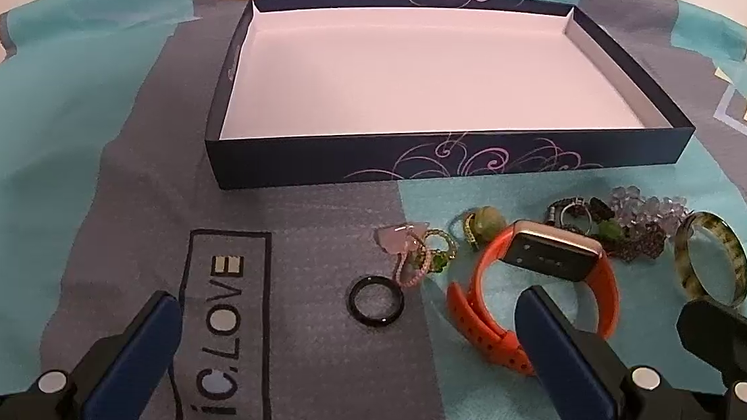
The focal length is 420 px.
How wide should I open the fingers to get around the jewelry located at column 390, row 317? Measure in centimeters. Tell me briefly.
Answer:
Approximately 2.3 cm.
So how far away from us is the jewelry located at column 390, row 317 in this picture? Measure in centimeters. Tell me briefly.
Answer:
Approximately 15.7 cm.
